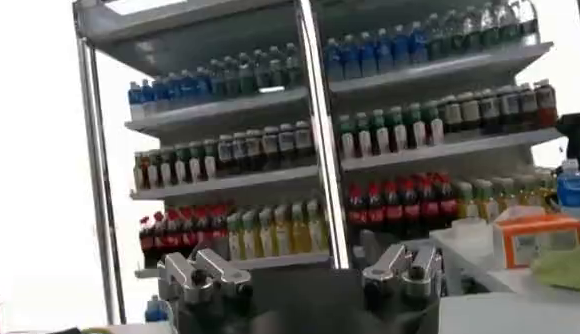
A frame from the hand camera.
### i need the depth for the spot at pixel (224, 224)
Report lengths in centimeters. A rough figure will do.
147 centimeters

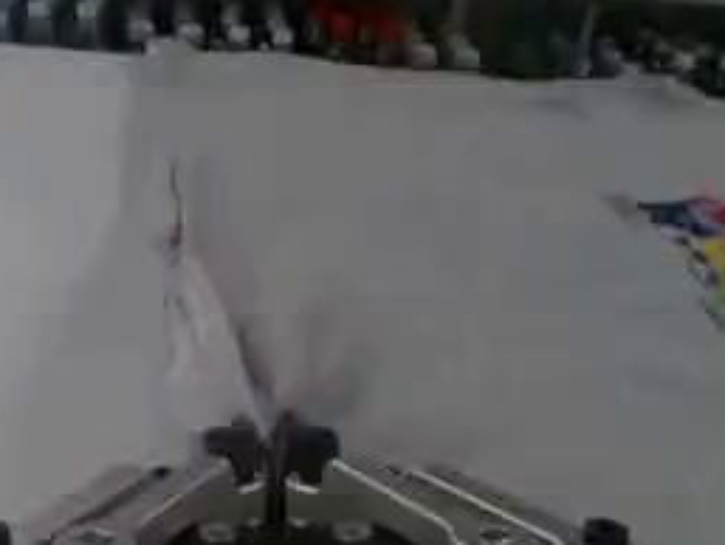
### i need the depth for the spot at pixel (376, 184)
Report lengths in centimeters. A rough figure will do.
48 centimeters

